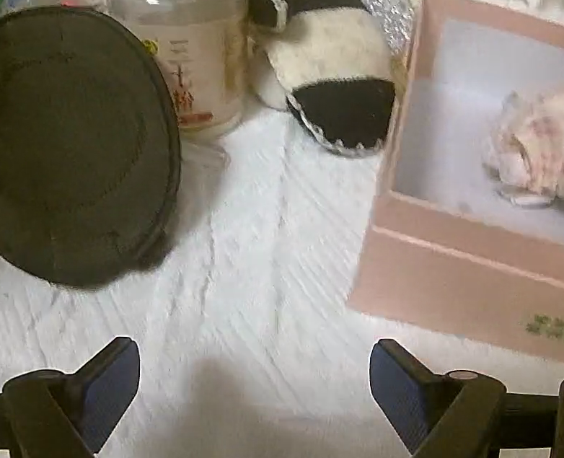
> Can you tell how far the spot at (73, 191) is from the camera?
approx. 21.7 centimetres
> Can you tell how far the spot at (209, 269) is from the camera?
approx. 23.0 centimetres
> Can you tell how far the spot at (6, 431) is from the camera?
approx. 7.5 centimetres
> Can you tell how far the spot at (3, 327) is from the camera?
approx. 20.2 centimetres
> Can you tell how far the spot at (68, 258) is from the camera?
approx. 21.1 centimetres
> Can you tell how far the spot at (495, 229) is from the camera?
approx. 16.9 centimetres
